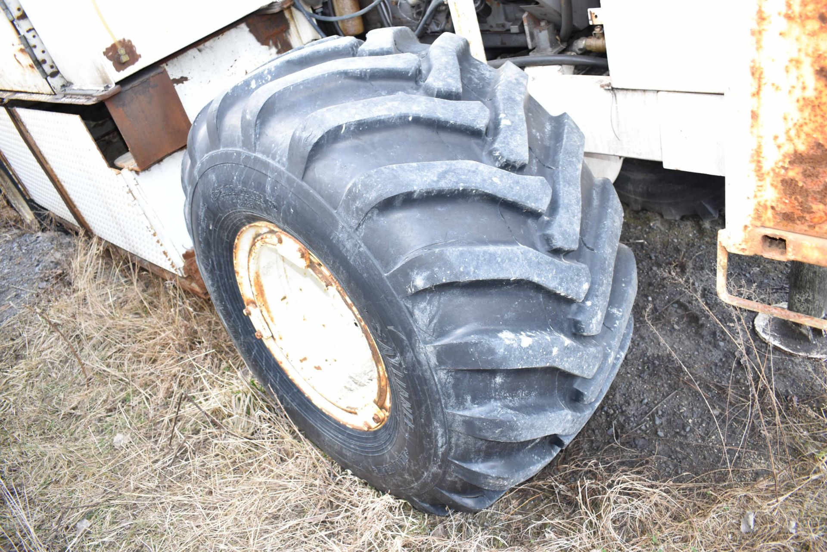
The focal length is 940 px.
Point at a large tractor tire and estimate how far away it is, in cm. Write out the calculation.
Position in the image: (411, 260)
Opposite edges: (268, 64), (553, 455)
Apparent span = sqrt((553 - 268)^2 + (455 - 64)^2) = 484 px
Physical span ≈ 128.9 cm
Distance = focal length * physical span / apparent span = 940 * 128.9 / 484 = 250.3 cm
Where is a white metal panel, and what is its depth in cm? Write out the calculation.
Position in the image: (638, 120)
Opposite edges: (529, 87), (723, 145)
Apparent span = sqrt((723 - 529)^2 + (145 - 87)^2) = 202 px
Physical span ≈ 57.7 cm
Distance = focal length * physical span / apparent span = 940 * 57.7 / 202 = 268.5 cm
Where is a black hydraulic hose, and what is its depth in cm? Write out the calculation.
Position in the image: (552, 60)
Opposite edges: (489, 61), (608, 61)
Apparent span = 608 - 489 = 119 px
Physical span ≈ 37.6 cm
Distance = focal length * physical span / apparent span = 940 * 37.6 / 119 = 297.0 cm
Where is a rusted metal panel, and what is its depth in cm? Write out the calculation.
Position in the image: (150, 116)
Opposite edges: (141, 73), (158, 160)
Apparent span = sqrt((158 - 141)^2 + (160 - 73)^2) = 89 px
Physical span ≈ 30.9 cm
Distance = focal length * physical span / apparent span = 940 * 30.9 / 89 = 326.4 cm
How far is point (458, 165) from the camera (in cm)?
236.6
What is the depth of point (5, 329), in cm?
433.9
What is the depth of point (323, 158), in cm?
246.0
